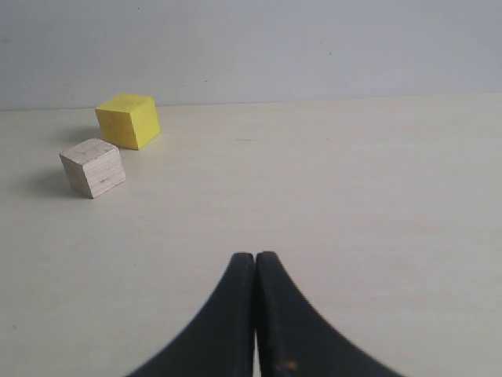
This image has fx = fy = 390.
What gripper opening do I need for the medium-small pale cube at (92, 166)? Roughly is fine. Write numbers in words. Seven centimetres
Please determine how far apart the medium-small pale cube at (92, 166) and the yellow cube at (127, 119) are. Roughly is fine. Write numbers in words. Eleven centimetres
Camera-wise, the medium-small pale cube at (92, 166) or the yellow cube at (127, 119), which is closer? The medium-small pale cube
